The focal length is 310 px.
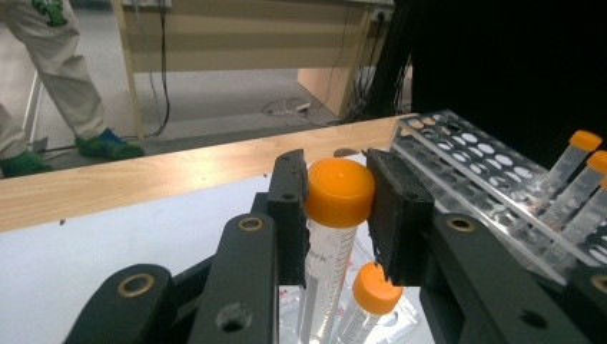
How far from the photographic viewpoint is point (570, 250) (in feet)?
0.83

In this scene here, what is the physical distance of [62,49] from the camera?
1.03 meters

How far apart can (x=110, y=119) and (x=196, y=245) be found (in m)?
1.62

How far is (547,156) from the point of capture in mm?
837

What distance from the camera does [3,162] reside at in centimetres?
113.4

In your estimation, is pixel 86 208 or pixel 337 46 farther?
pixel 337 46

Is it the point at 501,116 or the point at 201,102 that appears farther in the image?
the point at 201,102

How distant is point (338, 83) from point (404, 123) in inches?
62.69

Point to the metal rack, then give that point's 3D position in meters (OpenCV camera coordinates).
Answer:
(468, 154), at (0.184, -0.020, 0.344)

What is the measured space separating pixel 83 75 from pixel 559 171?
138.0cm

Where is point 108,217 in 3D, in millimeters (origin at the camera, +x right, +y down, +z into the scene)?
(-181, 42, 287)

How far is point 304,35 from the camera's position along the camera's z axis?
153.1 centimetres

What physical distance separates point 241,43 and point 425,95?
0.87m

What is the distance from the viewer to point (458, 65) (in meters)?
1.14

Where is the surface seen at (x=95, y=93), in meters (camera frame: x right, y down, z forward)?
(-0.817, -0.308, 1.212)

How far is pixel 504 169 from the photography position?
0.33 metres

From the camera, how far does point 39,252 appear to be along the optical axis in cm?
24.9

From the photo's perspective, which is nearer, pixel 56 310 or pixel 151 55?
pixel 56 310
